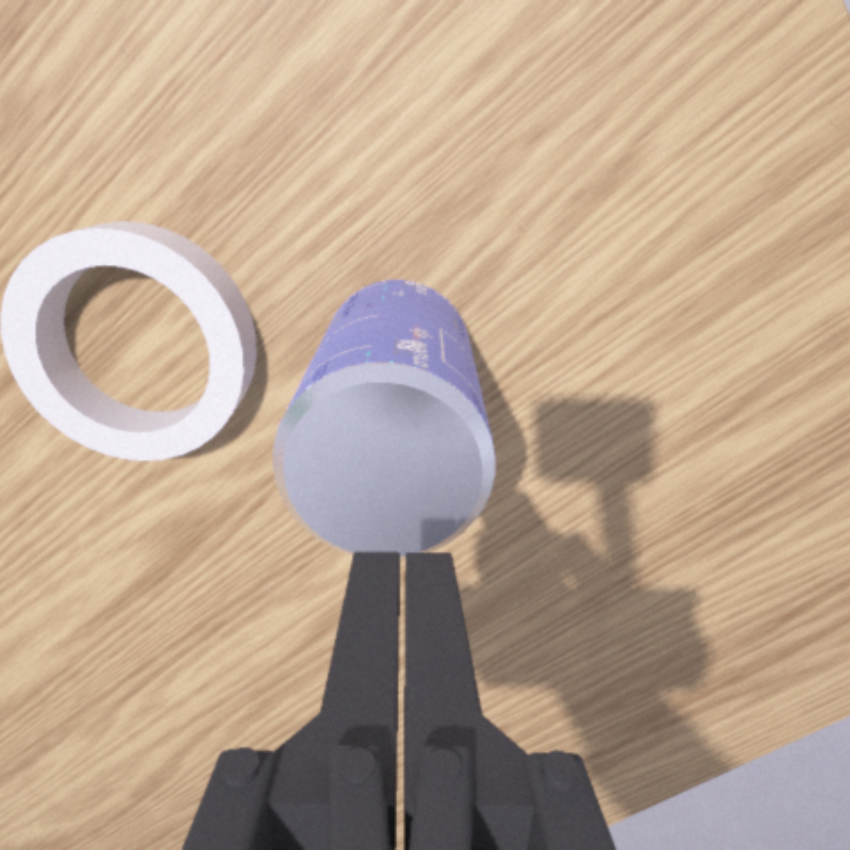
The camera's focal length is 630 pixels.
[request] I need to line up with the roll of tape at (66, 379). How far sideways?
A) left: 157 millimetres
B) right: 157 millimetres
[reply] A
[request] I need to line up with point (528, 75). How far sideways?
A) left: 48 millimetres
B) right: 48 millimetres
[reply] B
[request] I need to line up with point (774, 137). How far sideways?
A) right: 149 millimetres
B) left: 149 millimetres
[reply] A
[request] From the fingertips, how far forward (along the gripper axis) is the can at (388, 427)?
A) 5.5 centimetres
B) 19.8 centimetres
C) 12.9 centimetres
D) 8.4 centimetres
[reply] A
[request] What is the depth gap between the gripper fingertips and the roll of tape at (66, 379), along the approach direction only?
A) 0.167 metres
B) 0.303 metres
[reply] A
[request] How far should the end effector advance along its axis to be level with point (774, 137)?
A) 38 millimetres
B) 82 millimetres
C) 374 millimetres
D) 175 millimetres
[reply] D
